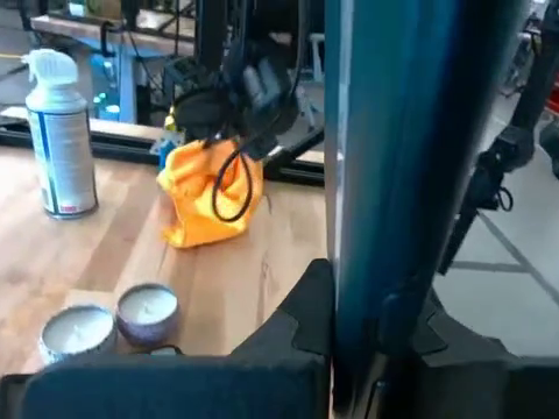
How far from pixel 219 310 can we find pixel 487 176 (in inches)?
24.78

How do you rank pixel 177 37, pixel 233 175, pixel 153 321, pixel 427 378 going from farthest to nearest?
pixel 177 37 > pixel 233 175 > pixel 153 321 > pixel 427 378

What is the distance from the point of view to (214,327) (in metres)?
0.44

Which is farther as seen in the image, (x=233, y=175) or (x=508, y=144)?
(x=508, y=144)

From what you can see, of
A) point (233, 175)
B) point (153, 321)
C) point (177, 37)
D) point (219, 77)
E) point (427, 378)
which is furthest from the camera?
point (177, 37)

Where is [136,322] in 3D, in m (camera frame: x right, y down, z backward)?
(-0.142, 0.114, -0.386)

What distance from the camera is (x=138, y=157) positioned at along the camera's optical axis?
74.4 cm

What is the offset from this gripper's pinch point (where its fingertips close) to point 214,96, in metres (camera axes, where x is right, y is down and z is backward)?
(-0.099, -0.163, -0.375)

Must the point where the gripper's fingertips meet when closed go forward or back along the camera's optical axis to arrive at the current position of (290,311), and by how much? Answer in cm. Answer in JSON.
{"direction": "back", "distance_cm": 3.6}

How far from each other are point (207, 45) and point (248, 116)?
0.25 metres

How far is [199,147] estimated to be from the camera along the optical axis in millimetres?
524

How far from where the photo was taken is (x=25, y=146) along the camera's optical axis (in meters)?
0.72

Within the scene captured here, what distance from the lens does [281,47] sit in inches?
16.91

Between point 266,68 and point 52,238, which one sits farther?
point 52,238

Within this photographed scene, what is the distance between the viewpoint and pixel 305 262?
57.0 cm

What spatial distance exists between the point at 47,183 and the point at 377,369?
578mm

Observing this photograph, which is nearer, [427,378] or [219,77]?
[427,378]

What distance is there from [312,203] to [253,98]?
13.38 inches

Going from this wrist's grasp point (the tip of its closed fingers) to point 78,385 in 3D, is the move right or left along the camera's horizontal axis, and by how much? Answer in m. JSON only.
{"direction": "left", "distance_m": 0.037}

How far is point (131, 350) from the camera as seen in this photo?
0.39 m

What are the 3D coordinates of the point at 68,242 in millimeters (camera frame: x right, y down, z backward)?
(-281, 44, -522)

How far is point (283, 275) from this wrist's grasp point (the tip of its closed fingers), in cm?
43.7

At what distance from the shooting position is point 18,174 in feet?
2.12

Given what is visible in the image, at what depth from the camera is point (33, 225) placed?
542 mm

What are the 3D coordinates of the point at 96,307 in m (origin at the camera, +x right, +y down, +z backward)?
(-0.186, 0.100, -0.396)

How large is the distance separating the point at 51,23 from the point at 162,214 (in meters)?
1.96

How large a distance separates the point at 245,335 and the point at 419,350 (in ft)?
1.31
